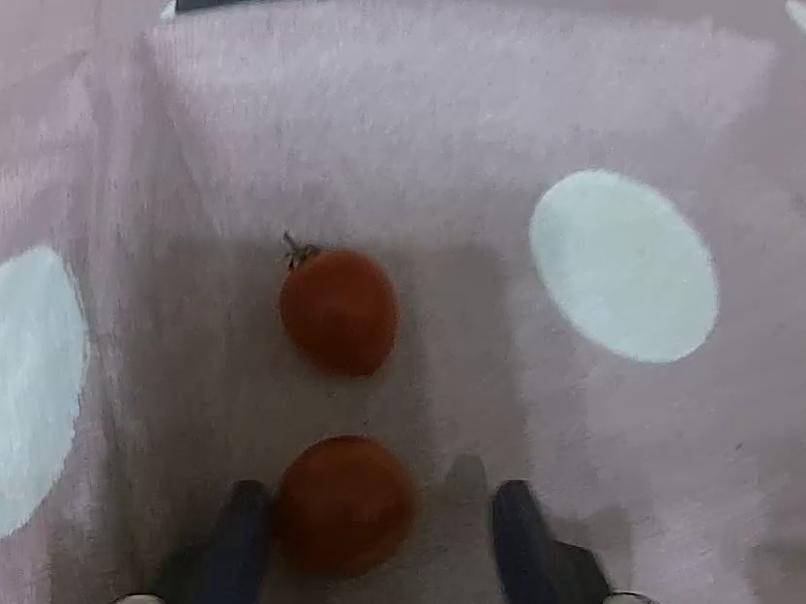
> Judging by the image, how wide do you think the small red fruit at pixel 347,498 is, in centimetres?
About 2.9 centimetres, judging by the image.
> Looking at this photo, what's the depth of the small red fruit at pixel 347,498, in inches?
Estimated at 4.5 inches.
